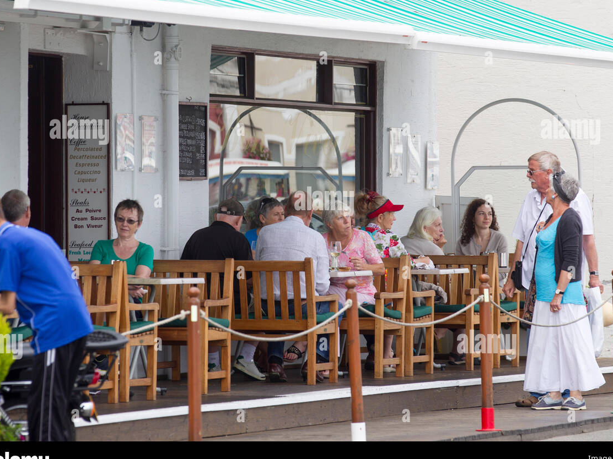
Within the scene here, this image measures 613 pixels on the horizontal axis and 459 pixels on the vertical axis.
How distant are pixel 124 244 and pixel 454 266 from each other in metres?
4.20

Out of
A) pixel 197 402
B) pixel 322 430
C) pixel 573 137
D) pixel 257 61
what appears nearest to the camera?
pixel 197 402

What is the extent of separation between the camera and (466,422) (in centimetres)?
1327

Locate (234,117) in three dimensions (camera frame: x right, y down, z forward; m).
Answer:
(-0.64, -0.98, 16.50)

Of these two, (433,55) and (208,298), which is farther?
(433,55)

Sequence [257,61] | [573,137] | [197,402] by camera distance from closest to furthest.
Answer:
[197,402]
[257,61]
[573,137]

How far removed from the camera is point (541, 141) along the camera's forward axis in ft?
72.7

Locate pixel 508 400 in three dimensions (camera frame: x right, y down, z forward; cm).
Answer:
(163, 138, 1517)

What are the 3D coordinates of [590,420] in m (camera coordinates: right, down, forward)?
(2.00, 1.35, 13.27)

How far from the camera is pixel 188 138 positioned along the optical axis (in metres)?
15.7

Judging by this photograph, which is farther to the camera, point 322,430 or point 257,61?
point 257,61

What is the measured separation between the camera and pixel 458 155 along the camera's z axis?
75.9ft

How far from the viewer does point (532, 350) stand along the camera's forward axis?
13.9m

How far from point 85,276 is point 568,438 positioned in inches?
133

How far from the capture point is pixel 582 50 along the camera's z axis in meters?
14.4

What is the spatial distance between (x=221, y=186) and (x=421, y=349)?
2.89 m

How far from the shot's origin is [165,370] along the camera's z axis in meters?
14.8

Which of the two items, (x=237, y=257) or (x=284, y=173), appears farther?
(x=284, y=173)

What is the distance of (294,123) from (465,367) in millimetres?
2891

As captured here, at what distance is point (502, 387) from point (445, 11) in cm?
316

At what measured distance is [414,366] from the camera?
1666cm

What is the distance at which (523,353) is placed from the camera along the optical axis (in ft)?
59.3

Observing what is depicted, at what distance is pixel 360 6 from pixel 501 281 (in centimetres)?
533
